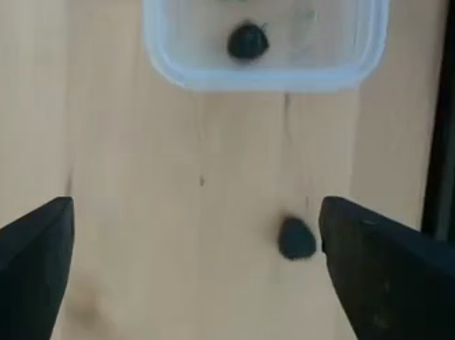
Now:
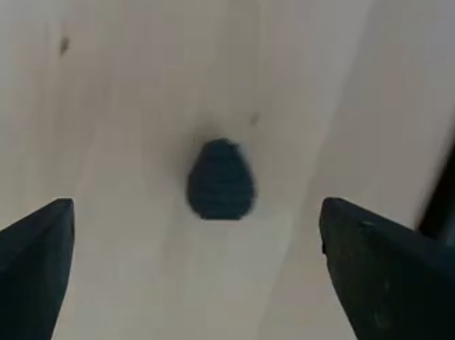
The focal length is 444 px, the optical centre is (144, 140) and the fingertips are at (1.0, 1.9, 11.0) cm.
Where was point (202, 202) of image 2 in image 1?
[288, 251]
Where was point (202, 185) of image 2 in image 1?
[286, 243]
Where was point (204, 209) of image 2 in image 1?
[290, 255]
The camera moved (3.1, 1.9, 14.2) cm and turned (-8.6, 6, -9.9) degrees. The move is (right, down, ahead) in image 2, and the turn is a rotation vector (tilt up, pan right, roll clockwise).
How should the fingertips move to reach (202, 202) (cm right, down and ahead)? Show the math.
In image 1: (288, 251)
Lens distortion: small, but the shift is too small to rely on once the turn is undone
Estimated depth ≈ 14.8 cm
Right of the camera = (x - centre x) · depth / focal length = (202 - 144) · 14.8 / 444 = 1.9 cm
Down from the camera = (y - centre y) · depth / focal length = (202 - 140) · 14.8 / 444 = 2.1 cm
From the fingertips = (right, down, depth) - fingertips = (1.9, 2.1, 14.8) - (1.0, 1.9, 11.0) = (0.9, 0.2, 3.8) cm
Would closing now pinch that exact spot? no
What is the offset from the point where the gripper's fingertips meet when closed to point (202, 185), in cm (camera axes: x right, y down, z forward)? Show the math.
In image 1: (286, 243)
Lens distortion: small, but the shift is too small to rely on once the turn is undone
Estimated depth ≈ 14.9 cm
Right of the camera = (x - centre x) · depth / focal length = (202 - 144) · 14.9 / 444 = 1.9 cm
Down from the camera = (y - centre y) · depth / focal length = (185 - 140) · 14.9 / 444 = 1.5 cm
From the fingertips = (right, down, depth) - fingertips = (1.9, 1.5, 14.9) - (1.0, 1.9, 11.0) = (0.9, -0.4, 3.9) cm
Would closing now pinch that exact spot? no
